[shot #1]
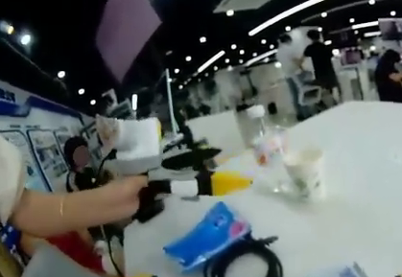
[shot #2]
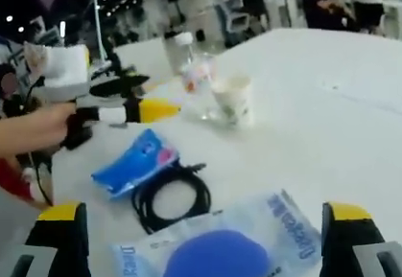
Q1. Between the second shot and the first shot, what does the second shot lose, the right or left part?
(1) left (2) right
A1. (1)

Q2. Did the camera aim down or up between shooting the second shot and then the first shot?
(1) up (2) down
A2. (1)

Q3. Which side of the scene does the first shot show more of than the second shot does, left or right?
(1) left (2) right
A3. (1)

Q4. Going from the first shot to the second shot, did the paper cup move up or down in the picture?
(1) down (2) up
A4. (2)

